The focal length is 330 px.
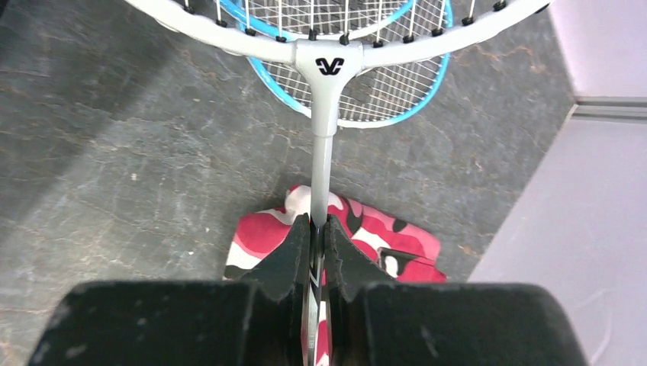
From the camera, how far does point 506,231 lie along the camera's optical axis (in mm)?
536

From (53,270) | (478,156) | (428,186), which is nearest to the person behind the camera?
(53,270)

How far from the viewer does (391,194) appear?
38.6cm

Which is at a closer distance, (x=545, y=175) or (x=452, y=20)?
(x=452, y=20)

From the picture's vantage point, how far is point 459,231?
473mm

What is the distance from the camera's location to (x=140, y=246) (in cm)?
26.1

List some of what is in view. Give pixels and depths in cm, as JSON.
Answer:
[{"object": "silver racket", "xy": [322, 146], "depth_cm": 12.0}]

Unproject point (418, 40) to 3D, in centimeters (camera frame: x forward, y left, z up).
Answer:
(10.4, -3.1, 4.5)

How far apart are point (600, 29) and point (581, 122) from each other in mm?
162

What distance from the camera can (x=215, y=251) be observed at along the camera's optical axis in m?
0.29

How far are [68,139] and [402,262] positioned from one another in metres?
0.34

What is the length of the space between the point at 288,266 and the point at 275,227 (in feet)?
0.62

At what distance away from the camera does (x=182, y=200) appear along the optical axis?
0.27 meters

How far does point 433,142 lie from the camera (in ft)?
1.31

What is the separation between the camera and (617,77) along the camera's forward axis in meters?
0.51

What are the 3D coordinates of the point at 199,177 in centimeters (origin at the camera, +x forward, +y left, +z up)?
(27.2, 10.1, 0.6)

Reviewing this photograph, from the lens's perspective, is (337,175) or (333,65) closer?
(333,65)

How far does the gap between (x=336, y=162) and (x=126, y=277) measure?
21.0 cm
